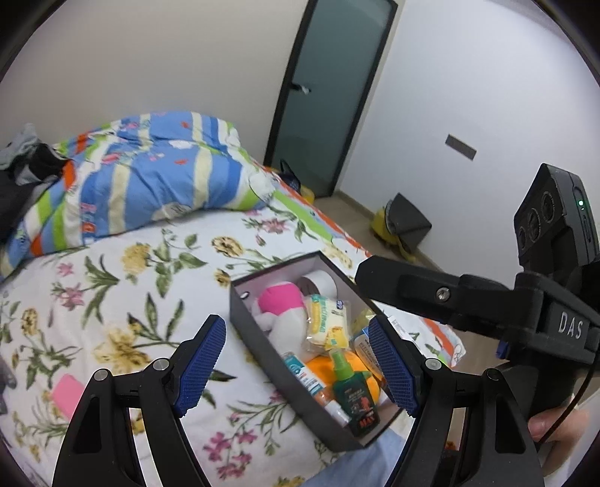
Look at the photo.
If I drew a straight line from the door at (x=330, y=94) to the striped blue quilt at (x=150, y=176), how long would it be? 56.6 inches.
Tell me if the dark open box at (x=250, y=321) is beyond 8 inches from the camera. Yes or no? Yes.
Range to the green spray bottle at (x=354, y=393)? 11.0 inches.
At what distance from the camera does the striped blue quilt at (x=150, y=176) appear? 19.2 inches.
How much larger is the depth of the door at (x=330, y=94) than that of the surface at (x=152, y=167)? 34.0 inches.
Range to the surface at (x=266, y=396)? 13.1 inches.
